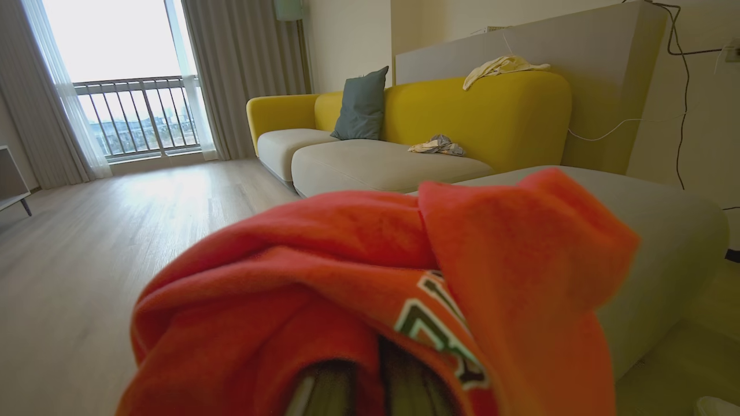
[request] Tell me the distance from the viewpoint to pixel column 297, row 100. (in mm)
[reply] Estimated at 2695 millimeters.
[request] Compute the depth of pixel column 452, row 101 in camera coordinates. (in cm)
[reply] It's roughly 125 centimeters from the lens.
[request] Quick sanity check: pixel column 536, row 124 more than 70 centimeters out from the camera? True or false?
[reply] true
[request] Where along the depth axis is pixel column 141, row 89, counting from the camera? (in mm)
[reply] Somewhere near 2895 millimeters.
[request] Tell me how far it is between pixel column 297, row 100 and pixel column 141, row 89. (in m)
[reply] I get 1.70 meters.
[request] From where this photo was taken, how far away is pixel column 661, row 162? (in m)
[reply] Roughly 0.99 meters.
